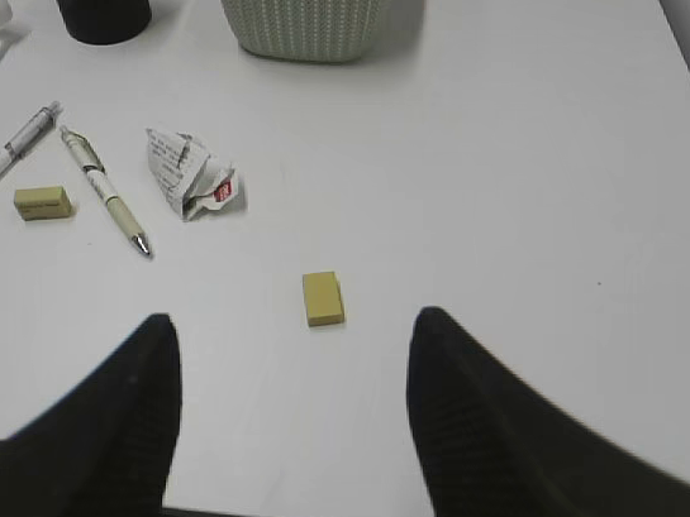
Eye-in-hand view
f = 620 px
Measured against the claw, the silver pen at (x=42, y=123) lies left.
The left/right displacement of the yellow eraser at (x=320, y=287) relative to the tool tip is 19 millimeters to the right.
The end effector points straight at the basket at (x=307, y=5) after shifting 16 millimeters to the right and 32 millimeters up.
The approach-axis offset between the TCP and the yellow eraser at (x=320, y=287) is 232 millimeters.
